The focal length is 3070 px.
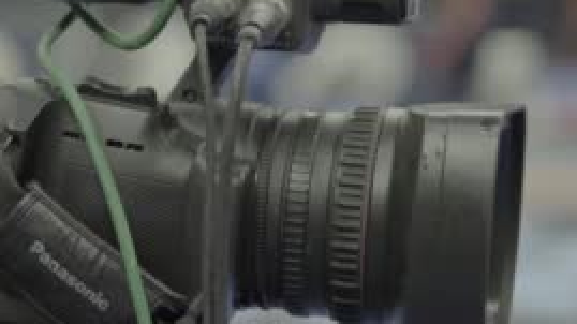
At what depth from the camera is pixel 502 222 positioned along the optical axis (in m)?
2.36

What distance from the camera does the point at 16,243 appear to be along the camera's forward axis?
2.21 metres

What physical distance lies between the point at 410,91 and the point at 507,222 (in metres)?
12.8

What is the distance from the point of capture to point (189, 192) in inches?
87.4

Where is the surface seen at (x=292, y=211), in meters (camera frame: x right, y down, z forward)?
(0.00, 0.04, 2.26)

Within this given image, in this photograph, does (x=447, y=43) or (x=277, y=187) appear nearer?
(x=277, y=187)

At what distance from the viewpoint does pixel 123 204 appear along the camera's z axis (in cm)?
224

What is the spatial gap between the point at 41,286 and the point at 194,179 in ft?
0.44

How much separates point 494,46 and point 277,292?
1368cm

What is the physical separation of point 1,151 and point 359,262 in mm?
274

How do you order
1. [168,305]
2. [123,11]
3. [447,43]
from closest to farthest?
[168,305] < [123,11] < [447,43]

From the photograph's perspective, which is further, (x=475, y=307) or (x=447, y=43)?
(x=447, y=43)

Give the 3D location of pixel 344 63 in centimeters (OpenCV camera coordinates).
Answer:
(27, -47, 1462)

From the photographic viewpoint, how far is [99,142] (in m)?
2.22

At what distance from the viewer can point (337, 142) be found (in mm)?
2288

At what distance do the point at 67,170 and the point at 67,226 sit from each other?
0.07 metres

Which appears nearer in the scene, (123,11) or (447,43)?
(123,11)

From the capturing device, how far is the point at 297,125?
2.32 metres

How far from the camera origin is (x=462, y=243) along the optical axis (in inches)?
86.2

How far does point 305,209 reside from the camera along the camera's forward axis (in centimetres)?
226

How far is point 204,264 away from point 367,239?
0.19 metres

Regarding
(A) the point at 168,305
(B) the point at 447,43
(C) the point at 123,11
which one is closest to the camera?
(A) the point at 168,305

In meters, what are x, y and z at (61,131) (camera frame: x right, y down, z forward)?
(-0.17, -0.02, 2.26)
